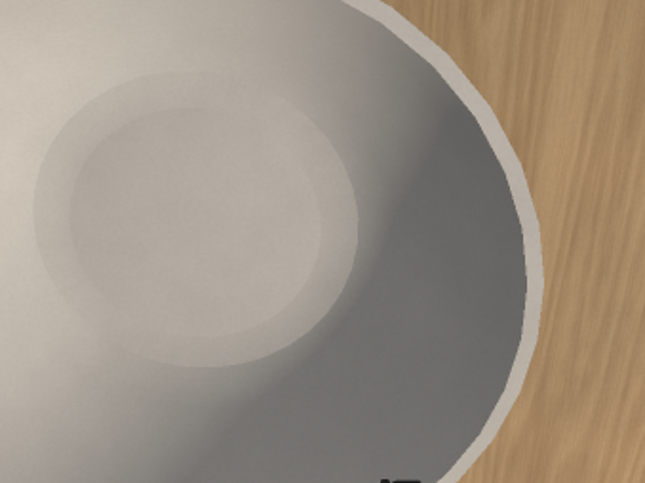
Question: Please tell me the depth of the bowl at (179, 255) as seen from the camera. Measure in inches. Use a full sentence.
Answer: Looking through the camera, the bowl at (179, 255) is about 8.2 inches away.

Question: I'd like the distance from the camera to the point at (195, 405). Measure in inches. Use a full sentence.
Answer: The camera sees the point at (195, 405) at a depth of 8.7 inches.

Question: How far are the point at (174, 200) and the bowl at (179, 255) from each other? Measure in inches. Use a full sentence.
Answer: As the crow flies, the point at (174, 200) to the bowl at (179, 255) is 0.6 inches.

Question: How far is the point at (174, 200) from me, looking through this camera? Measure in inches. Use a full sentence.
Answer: From the look of it, the point at (174, 200) is 8.0 inches from the camera.

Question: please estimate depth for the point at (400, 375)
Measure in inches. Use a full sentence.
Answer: The range from the camera to the point at (400, 375) is 8.1 inches.

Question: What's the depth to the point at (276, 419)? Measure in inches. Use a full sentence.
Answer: The picture puts the point at (276, 419) at a depth of 8.6 inches.

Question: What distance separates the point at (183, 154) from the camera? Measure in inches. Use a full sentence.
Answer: The camera's distance to the point at (183, 154) comes out to 7.8 inches.

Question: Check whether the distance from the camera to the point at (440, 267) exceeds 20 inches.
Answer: no

